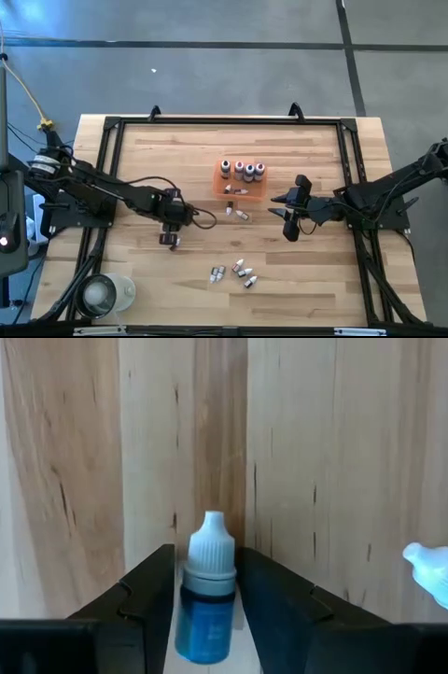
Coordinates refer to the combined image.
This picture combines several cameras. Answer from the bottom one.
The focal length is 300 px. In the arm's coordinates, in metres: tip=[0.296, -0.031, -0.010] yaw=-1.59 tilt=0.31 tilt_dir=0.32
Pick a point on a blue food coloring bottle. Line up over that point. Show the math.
Blue food coloring bottle: pixel (205, 604)
Where the gripper would land: (213, 561)
Error right in the picture ~ -0.001 m
Error up in the picture ~ -0.007 m
Picture right, in the arm's axes = (cos(yaw), sin(yaw)) = (cos(-1.59), sin(-1.59)) = (-0.019, -1.000)
Picture up, in the arm's axes = (-sin(yaw), cos(yaw)) = (1.000, -0.019)
Move = error right * picture right + error up * picture up = -0.001 * (-0.019, -1.000) + (-0.007) * (1.000, -0.019) = (-0.007, 0.001) m
Target = tip + move = (0.296, -0.031) + (-0.007, 0.001) = (0.289, -0.030) m
Length of the move = sqrt((-0.007)**2 + 0.001**2) = 0.007 m
Lined up before moving (within 0.02 m)? 0.007 < 0.02, so yes
